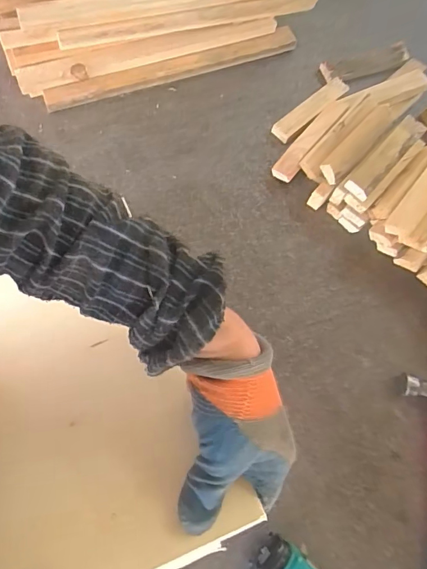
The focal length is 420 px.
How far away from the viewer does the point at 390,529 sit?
1.762 feet

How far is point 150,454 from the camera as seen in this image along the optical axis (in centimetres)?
34.7

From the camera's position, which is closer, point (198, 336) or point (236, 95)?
point (198, 336)

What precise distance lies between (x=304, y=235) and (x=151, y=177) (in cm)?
24.8

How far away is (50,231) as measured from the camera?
0.261 meters

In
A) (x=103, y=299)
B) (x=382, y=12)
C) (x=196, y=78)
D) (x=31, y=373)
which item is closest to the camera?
(x=103, y=299)

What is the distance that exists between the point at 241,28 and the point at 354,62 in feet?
0.705

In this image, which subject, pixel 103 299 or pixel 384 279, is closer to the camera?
pixel 103 299

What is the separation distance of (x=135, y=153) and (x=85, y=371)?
37.5 cm

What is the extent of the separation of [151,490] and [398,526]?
36.6 centimetres

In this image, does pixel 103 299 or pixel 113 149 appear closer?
pixel 103 299

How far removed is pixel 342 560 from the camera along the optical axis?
20.69 inches

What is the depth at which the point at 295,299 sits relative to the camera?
611mm

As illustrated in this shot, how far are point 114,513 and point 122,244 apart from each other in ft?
0.677

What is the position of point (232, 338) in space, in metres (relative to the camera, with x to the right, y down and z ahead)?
(0.013, 0.037, 0.296)

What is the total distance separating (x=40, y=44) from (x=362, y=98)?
0.506m

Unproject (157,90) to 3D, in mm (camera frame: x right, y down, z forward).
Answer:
(-94, -324, 677)

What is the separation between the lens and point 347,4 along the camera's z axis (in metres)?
0.801

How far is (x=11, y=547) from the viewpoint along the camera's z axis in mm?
317

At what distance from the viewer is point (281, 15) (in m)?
0.722

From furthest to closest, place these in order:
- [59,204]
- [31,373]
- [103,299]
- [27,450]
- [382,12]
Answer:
[382,12] > [31,373] > [27,450] > [103,299] > [59,204]

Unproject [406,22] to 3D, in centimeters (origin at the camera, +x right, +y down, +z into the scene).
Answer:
(35.9, -49.1, 78.6)

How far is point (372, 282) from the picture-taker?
63.4 cm
